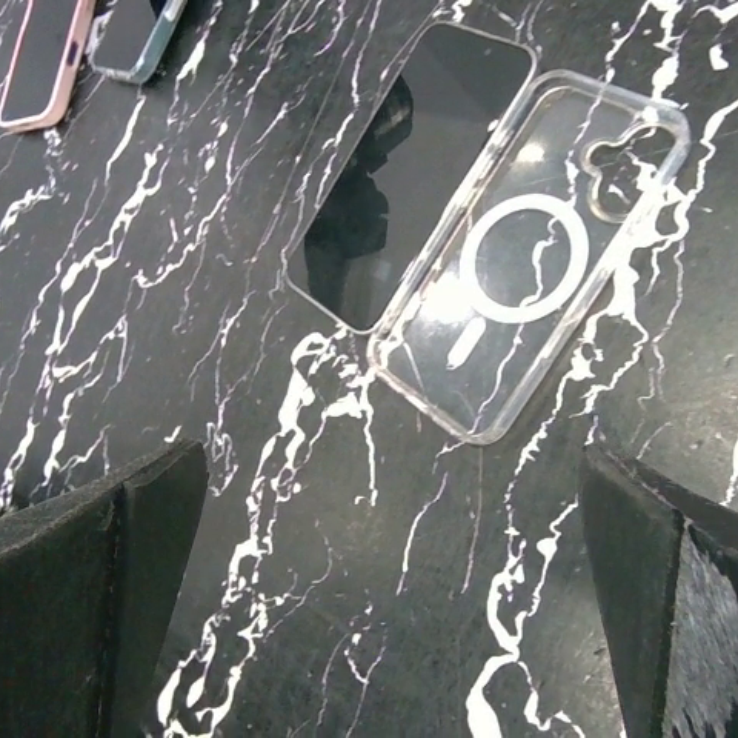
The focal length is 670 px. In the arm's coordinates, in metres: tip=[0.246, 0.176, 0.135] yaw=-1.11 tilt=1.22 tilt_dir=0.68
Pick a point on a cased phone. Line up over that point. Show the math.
Cased phone: at (151, 31)
Where the gripper would land: (560, 499)
Offset right in the image ≈ -0.251 m
Offset up in the image ≈ 0.319 m
Image right, in the arm's axes = (cos(yaw), sin(yaw)) = (cos(-1.11), sin(-1.11)) = (0.445, -0.896)
Image up, in the arm's axes = (-sin(yaw), cos(yaw)) = (0.896, 0.445)
Move = offset right × image right + offset up × image up = -0.251 × (0.445, -0.896) + 0.319 × (0.896, 0.445) = (0.174, 0.367) m
New position = tip + move = (0.246, 0.176) + (0.174, 0.367) = (0.420, 0.543) m
Distance to move = √(0.174² + 0.367²) = 0.406 m
Lined up before the move (within 0.02 m)? 0.406 ≥ 0.02, so no
